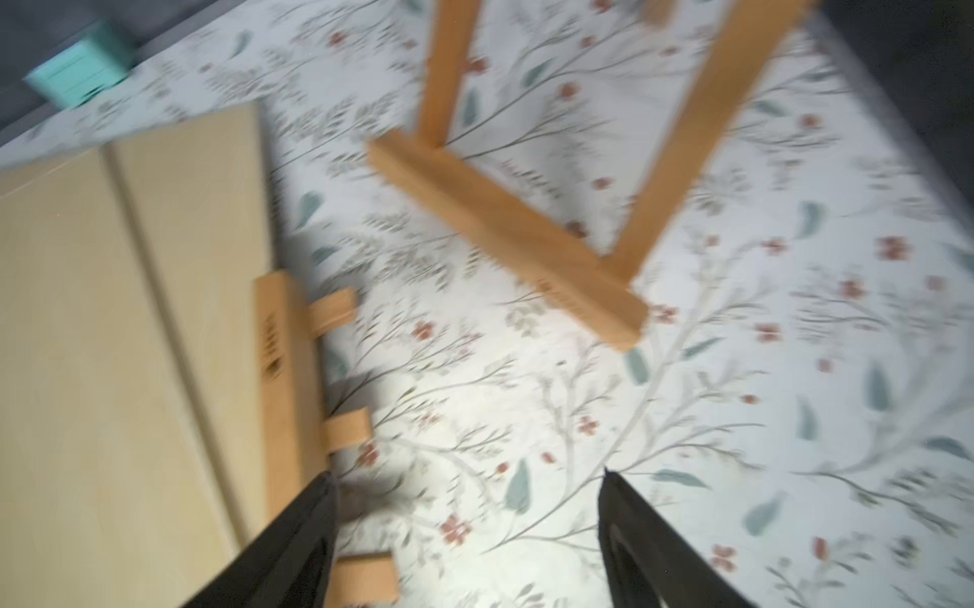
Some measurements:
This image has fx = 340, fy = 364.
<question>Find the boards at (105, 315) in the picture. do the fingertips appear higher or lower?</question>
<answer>Lower.</answer>
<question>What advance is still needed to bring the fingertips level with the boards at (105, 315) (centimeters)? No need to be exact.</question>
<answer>Approx. 13cm.</answer>
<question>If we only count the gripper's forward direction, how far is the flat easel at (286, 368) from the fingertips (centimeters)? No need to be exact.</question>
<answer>Approx. 10cm.</answer>
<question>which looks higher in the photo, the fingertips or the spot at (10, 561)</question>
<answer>The fingertips.</answer>
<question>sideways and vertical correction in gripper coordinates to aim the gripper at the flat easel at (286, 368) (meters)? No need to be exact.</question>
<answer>0.11m to the left, 0.03m down.</answer>
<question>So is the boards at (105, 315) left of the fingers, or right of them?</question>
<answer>Left.</answer>
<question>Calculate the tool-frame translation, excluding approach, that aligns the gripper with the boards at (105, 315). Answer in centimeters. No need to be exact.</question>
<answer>24cm to the left, 2cm down.</answer>
